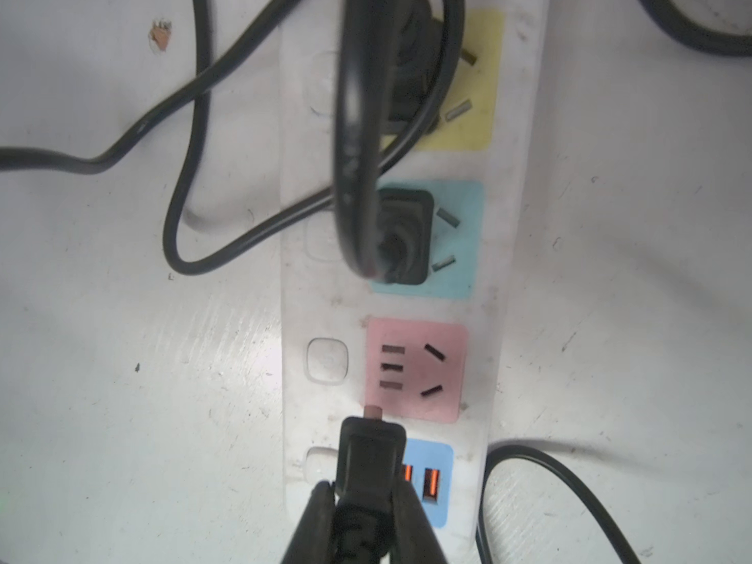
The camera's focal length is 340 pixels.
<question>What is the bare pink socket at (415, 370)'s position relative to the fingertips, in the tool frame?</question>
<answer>2.3 centimetres right, then 1.1 centimetres up, then 3.8 centimetres forward.</answer>
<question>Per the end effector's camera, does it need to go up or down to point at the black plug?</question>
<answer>Up.</answer>
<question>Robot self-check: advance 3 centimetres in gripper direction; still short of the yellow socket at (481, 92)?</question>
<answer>Yes.</answer>
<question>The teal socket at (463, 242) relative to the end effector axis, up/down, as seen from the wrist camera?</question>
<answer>5.3 centimetres up.</answer>
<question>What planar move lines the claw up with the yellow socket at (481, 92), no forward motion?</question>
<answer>3.8 centimetres right, then 9.3 centimetres up.</answer>
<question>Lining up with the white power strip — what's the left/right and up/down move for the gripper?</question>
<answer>5.0 centimetres right, then 6.5 centimetres up.</answer>
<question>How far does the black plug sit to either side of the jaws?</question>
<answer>0.4 centimetres right.</answer>
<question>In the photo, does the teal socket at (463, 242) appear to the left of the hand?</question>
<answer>No.</answer>
